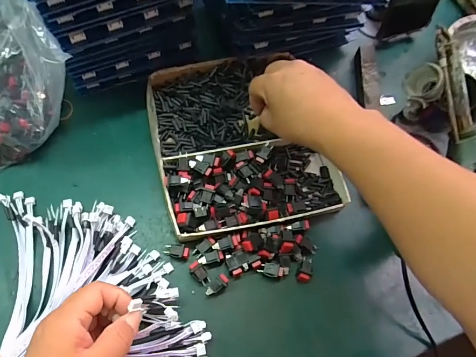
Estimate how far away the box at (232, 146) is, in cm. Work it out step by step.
Edges: (166, 207), (340, 172)
Actual size ≈ 19.9 cm
Size in the image = sqrt((340 - 166)^2 + (207 - 172)^2) = 177 px
Focal length ≈ 340 px
Depth = focal length * actual size / size in the image = 340 * 19.9 / 177 = 38.2 cm
